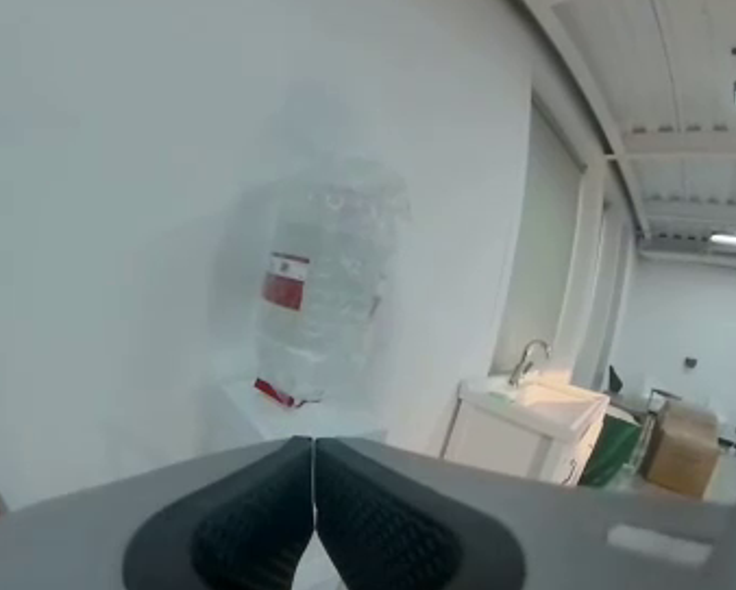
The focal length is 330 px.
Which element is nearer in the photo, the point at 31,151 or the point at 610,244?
the point at 31,151

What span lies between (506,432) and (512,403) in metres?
0.11

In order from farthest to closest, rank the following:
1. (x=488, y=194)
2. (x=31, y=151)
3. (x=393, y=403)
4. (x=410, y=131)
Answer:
1. (x=488, y=194)
2. (x=393, y=403)
3. (x=410, y=131)
4. (x=31, y=151)

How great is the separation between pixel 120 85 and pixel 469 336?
1.42m

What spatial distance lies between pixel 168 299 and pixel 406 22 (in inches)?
44.46

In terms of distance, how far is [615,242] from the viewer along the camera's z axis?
3439 mm

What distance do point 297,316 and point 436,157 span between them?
0.81 m

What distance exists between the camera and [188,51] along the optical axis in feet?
1.77

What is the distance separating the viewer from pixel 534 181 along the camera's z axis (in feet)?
6.57

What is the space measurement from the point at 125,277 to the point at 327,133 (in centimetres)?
60.4

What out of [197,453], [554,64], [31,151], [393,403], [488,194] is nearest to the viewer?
[31,151]

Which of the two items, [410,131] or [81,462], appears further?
[410,131]

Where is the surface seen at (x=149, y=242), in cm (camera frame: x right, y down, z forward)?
(-44.2, -10.6, 57.3)

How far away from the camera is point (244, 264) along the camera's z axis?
28.25 inches

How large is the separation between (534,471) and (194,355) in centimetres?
124.7

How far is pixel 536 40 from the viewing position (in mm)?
1627

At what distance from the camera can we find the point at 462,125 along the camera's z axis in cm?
116.8

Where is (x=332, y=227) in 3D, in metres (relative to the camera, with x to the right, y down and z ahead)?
(-0.066, -0.127, 0.605)

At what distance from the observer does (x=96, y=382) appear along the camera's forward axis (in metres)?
0.54

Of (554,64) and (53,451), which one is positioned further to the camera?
(554,64)

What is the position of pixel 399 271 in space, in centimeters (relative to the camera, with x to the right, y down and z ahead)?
(10.0, -7.5, 104.1)

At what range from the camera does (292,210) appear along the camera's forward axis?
64.6cm

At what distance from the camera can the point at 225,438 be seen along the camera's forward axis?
653 mm
